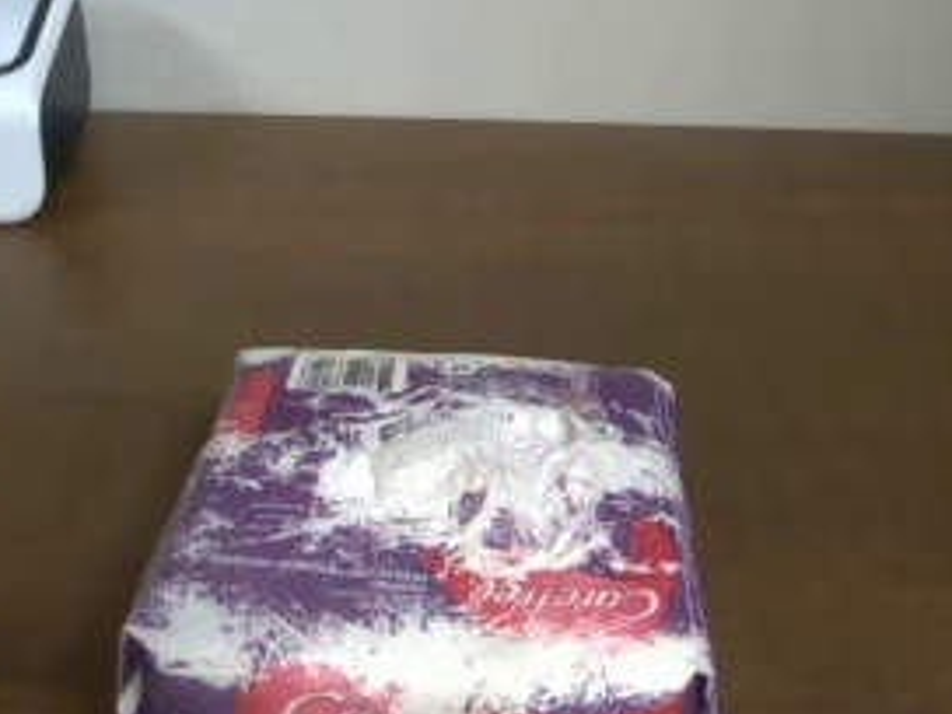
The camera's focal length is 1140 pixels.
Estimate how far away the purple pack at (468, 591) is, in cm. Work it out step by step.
Actual size ≈ 12.3 cm
Endpoints: (149, 574), (701, 605)
Size in pixels = √((701 - 149)² + (605 - 574)²) = 553 px
Distance = focal length · actual size / size in pixels = 1140 · 12.3 / 553 = 25.4 cm
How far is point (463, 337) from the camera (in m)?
0.45
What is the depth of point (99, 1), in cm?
61.1
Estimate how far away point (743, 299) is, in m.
0.47
